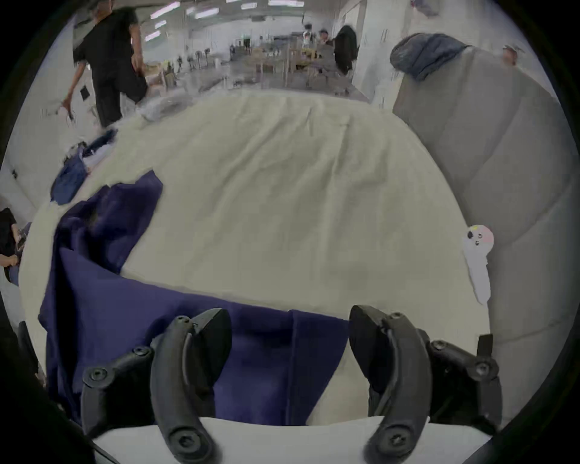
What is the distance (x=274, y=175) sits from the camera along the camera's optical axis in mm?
240

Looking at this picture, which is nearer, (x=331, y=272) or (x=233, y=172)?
(x=331, y=272)

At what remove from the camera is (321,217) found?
0.207 metres

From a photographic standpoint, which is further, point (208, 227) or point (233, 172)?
point (233, 172)

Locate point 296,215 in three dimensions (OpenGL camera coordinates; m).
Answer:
(0.008, 0.020, -0.207)

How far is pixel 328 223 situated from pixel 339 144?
19.1 cm

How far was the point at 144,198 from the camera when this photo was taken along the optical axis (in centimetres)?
20.3

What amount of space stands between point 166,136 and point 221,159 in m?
0.229

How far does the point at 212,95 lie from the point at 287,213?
644mm

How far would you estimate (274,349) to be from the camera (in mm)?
96

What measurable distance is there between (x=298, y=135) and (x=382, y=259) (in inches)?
10.70

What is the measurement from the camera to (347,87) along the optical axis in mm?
2310

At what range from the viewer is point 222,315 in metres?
0.071

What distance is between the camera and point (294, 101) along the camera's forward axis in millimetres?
425

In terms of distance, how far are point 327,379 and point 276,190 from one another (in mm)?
214

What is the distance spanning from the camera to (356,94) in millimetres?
2086

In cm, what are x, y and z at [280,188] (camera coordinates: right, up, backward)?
(-1.3, 6.0, -22.7)

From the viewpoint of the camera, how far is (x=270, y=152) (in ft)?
0.885

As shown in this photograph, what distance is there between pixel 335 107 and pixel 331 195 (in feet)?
1.277

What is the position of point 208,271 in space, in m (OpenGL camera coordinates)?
(-0.086, -0.041, -0.165)

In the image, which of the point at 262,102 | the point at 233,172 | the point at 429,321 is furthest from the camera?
the point at 262,102

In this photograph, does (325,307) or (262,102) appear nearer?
(325,307)

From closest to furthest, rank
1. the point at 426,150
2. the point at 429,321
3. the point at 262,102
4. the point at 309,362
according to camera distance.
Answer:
1. the point at 309,362
2. the point at 429,321
3. the point at 426,150
4. the point at 262,102
